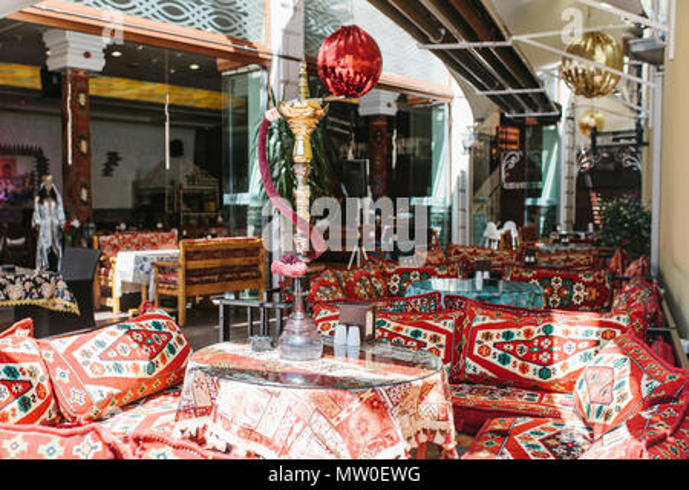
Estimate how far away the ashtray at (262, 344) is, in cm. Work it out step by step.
Edges: (249, 343), (272, 343)
Real size ≈ 10.3 cm
Size in pixels = 272 - 249 = 23 px
Focal length ≈ 660 px
Depth = focal length * real size / size in pixels = 660 * 10.3 / 23 = 295.6 cm
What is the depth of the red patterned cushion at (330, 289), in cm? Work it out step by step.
Edges: (309, 295), (344, 294)
Real size ≈ 24.0 cm
Size in pixels = sqrt((344 - 309)^2 + (295 - 294)^2) = 35 px
Depth = focal length * real size / size in pixels = 660 * 24.0 / 35 = 452.6 cm
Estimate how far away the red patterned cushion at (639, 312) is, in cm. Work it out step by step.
Edges: (638, 278), (639, 336)
Real size ≈ 31.4 cm
Size in pixels = sqrt((639 - 638)^2 + (336 - 278)^2) = 58 px
Depth = focal length * real size / size in pixels = 660 * 31.4 / 58 = 357.3 cm
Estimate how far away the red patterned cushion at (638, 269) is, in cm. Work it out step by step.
Edges: (624, 272), (650, 272)
Real size ≈ 21.3 cm
Size in pixels = 650 - 624 = 26 px
Depth = focal length * real size / size in pixels = 660 * 21.3 / 26 = 540.7 cm
